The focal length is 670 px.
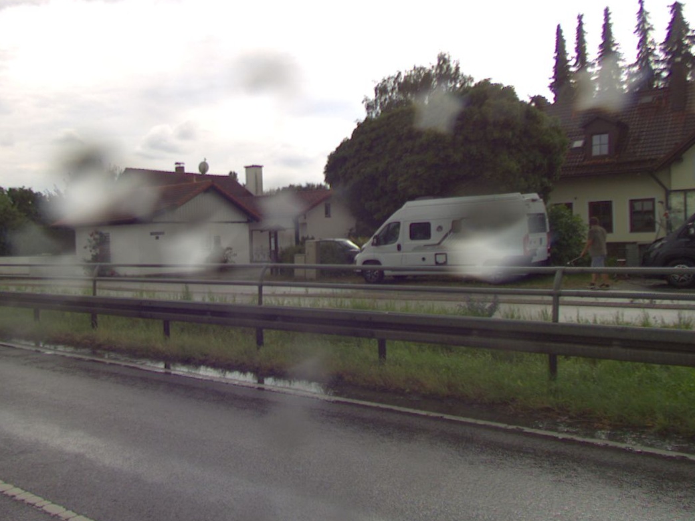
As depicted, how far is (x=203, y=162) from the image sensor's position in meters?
54.4

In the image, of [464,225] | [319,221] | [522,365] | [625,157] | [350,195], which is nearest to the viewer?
[522,365]

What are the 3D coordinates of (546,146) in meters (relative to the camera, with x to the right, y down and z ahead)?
(6.94, -3.94, 24.93)

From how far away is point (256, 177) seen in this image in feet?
179

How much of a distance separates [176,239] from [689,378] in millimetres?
28432

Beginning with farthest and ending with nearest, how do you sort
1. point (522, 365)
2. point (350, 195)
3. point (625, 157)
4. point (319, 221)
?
point (319, 221), point (625, 157), point (350, 195), point (522, 365)

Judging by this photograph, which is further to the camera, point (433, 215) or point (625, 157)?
point (625, 157)

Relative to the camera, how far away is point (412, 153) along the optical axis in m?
24.7

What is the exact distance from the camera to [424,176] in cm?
2357

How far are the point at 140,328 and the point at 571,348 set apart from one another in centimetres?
776

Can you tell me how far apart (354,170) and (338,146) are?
2118mm

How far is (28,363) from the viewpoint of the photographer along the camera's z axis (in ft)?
39.3

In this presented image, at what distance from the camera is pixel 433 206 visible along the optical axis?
69.2 feet

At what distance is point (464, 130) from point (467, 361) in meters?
17.2

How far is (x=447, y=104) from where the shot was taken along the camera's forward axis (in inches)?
996

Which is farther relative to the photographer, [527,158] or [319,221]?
[319,221]

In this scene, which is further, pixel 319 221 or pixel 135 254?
pixel 319 221

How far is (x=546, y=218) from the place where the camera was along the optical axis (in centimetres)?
2091

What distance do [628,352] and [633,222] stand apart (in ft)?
87.4

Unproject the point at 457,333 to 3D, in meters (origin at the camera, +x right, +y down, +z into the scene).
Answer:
(1.13, 0.75, 7.32)

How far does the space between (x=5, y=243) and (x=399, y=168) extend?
966 inches

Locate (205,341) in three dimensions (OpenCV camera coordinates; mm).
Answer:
(-2284, 1268, 10536)

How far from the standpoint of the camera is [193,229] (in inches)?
1331
